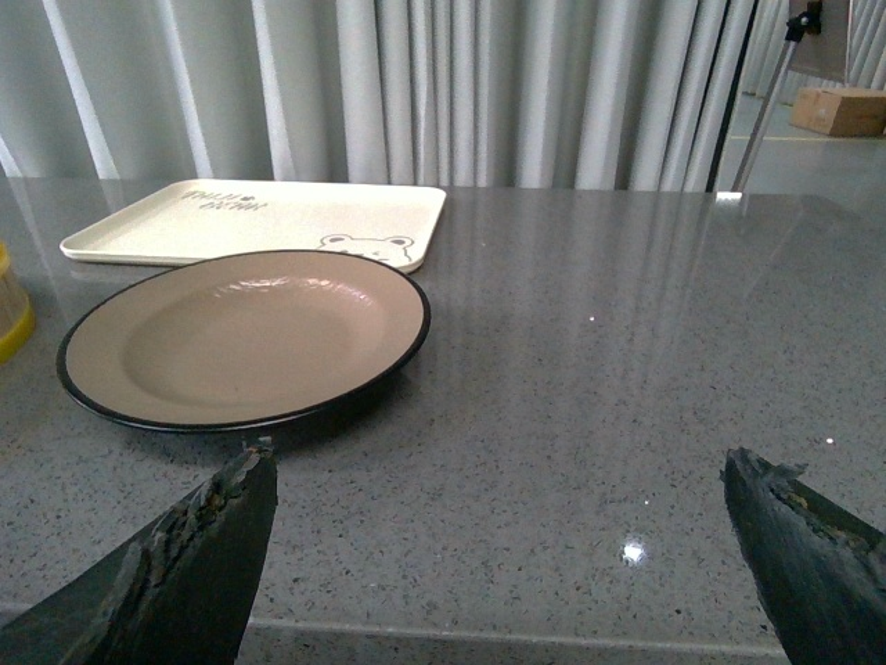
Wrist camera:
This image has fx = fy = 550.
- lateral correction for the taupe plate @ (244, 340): Left
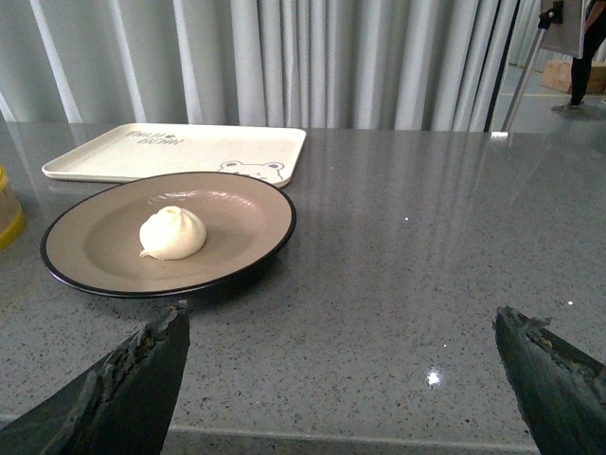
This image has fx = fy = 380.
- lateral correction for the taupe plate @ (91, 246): Left
